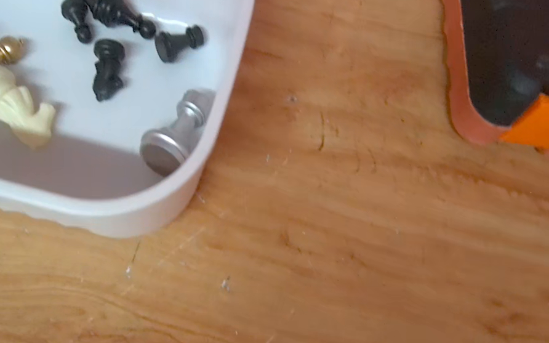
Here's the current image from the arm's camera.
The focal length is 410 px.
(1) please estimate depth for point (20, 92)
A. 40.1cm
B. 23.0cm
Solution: B.
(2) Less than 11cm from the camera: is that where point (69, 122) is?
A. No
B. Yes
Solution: A.
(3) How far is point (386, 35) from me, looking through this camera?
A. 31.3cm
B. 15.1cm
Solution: A.
